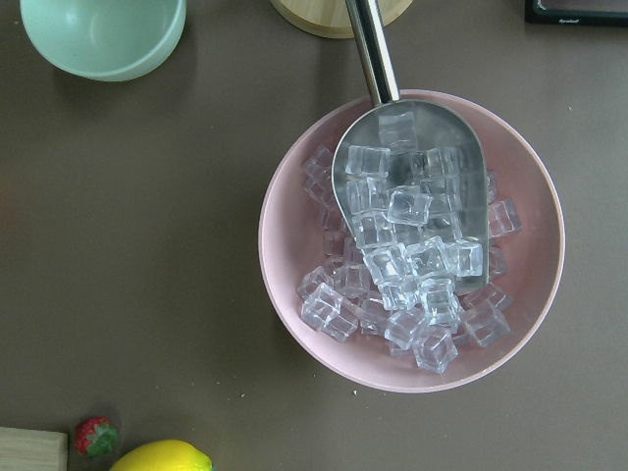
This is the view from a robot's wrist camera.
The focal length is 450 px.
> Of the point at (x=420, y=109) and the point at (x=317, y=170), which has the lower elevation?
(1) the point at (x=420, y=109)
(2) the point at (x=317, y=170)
(2)
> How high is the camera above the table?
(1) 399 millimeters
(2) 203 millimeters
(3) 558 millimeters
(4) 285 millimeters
(1)
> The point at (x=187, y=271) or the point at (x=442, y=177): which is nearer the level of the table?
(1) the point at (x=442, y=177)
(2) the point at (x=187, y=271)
(2)
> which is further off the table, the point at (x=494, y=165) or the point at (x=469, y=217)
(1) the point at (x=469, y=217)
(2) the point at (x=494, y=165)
(1)
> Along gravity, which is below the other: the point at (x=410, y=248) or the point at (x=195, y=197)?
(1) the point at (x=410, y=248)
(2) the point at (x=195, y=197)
(2)
